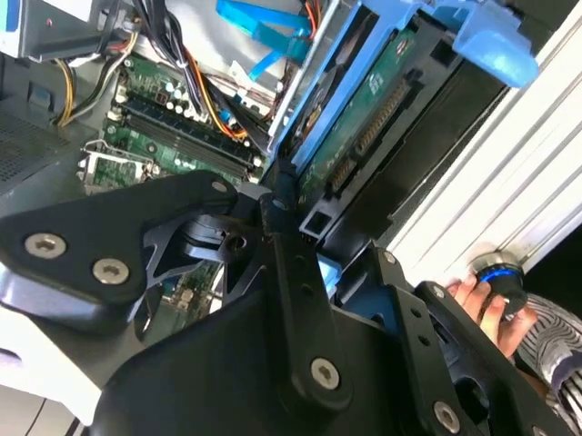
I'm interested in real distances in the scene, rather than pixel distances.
The direct distance between point (x=459, y=409) and point (x=115, y=35) works out to 34.6 centimetres.
The camera sees point (x=186, y=108) at a depth of 35.2 centimetres.
Point (x=115, y=35) lies at roughly 29.9 centimetres from the camera.
Of point (x=487, y=155) and point (x=494, y=409), the more distant from the viewpoint is point (x=487, y=155).
In camera coordinates, point (x=459, y=409) has a depth of 7.4 centimetres.
Point (x=556, y=161) is at a depth of 39.8 centimetres.
The depth of point (x=66, y=277) is 6.4 centimetres.
